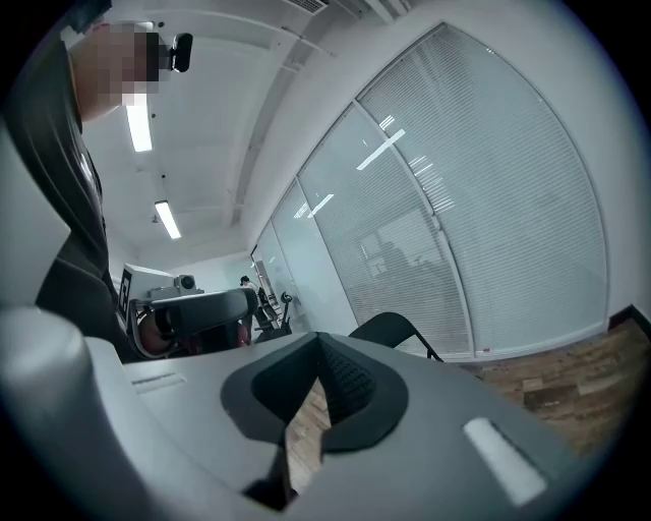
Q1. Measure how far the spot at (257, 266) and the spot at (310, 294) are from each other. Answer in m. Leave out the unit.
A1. 2.30

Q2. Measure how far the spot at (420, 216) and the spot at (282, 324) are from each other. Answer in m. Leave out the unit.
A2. 2.67

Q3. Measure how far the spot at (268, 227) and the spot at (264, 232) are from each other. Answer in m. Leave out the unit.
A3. 0.23

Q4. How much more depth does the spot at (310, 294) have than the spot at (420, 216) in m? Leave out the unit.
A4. 1.39

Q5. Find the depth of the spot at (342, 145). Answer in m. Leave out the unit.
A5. 1.30

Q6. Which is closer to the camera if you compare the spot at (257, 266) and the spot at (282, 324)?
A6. spot at (282, 324)

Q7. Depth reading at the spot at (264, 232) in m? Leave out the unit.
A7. 3.13

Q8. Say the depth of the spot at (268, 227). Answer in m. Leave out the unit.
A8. 2.95

